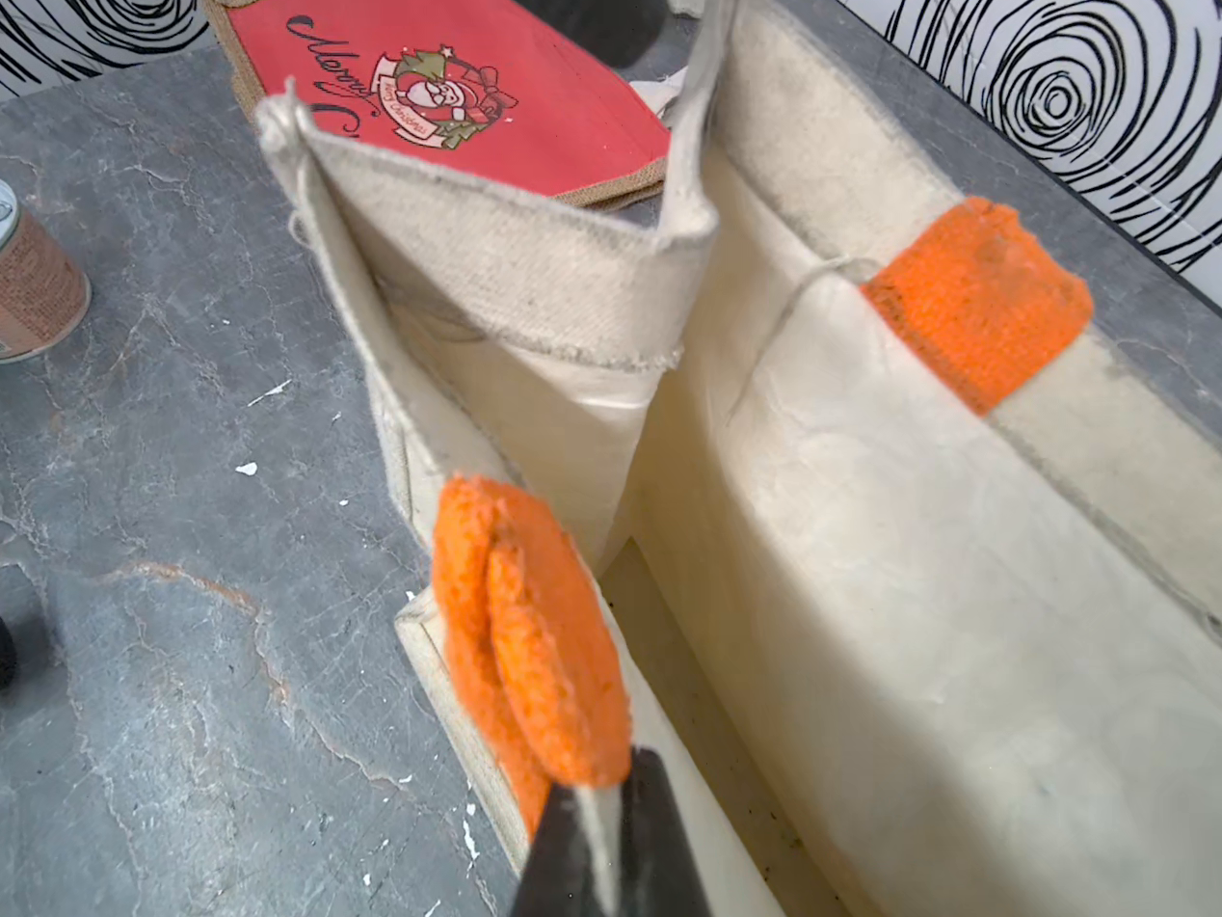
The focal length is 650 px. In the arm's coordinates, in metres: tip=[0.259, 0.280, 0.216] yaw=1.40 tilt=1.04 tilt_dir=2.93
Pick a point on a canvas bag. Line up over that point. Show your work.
Canvas bag: at (1060, 795)
Going straight down, the gripper lands at: (613, 785)
Offset right in the image ≈ 0.104 m
Offset up in the image ≈ 0.004 m
Image right, in the arm's axes = (cos(yaw), sin(yaw)) = (cos(1.40), sin(1.40)) = (0.170, 0.985)
Image up, in the arm's axes = (-sin(yaw), cos(yaw)) = (-0.985, 0.170)
Move = offset right × image right + offset up × image up = 0.104 × (0.170, 0.985) + 0.004 × (-0.985, 0.170) = (0.014, 0.103) m
Target = tip + move = (0.259, 0.280) + (0.014, 0.103) = (0.273, 0.383) m
Distance to move = √(0.014² + 0.103²) = 0.104 m
Lined up before moving (within 0.02 m)? 0.104 ≥ 0.02, so no
